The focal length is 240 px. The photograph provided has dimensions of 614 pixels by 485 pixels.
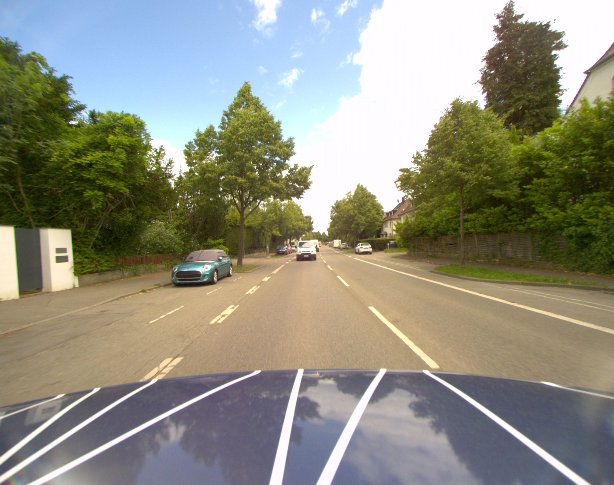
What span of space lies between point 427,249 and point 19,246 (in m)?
24.5

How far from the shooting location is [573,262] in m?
9.84

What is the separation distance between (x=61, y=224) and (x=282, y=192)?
37.7 feet

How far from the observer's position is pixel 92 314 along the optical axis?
20.6 ft

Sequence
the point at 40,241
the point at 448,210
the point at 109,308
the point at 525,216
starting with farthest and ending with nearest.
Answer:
1. the point at 448,210
2. the point at 525,216
3. the point at 40,241
4. the point at 109,308

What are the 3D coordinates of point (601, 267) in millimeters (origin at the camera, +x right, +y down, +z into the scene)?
(10342, 886, 8824)

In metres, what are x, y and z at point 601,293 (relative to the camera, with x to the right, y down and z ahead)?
(8.52, 1.50, 7.25)

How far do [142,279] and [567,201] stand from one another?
1888 centimetres

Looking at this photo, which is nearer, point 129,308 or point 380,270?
point 129,308

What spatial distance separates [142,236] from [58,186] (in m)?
3.67

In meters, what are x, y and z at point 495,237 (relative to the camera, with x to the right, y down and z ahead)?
(10.44, -0.28, 13.82)

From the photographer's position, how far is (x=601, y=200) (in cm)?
882

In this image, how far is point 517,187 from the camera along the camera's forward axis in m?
10.9

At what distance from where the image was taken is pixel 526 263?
11.9 m

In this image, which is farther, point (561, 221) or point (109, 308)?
point (561, 221)

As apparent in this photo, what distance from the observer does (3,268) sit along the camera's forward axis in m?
6.68

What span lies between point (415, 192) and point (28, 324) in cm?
2447

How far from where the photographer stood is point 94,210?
8719 millimetres

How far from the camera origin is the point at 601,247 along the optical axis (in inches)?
332

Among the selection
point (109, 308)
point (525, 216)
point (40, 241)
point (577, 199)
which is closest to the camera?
point (109, 308)

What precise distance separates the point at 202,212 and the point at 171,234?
256cm

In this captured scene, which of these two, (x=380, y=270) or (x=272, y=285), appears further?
(x=380, y=270)

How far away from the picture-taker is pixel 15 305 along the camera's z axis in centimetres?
669
